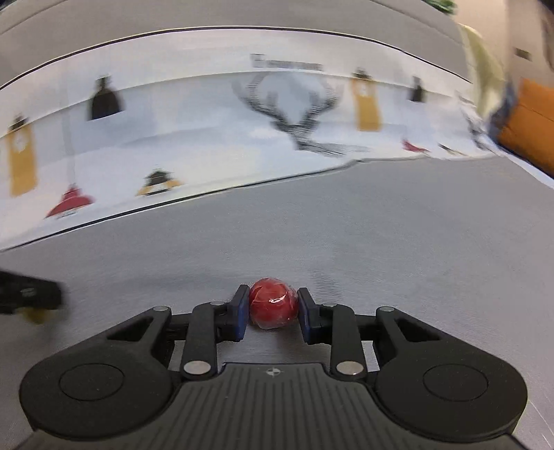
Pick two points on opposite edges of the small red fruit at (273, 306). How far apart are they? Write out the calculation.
Real size ~ 2.7 cm
Edge pixels: (273, 278), (273, 328)
Apparent size = 328 - 278 = 50 px
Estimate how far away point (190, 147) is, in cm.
34.8
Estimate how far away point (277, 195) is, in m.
0.278
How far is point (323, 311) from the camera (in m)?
0.100
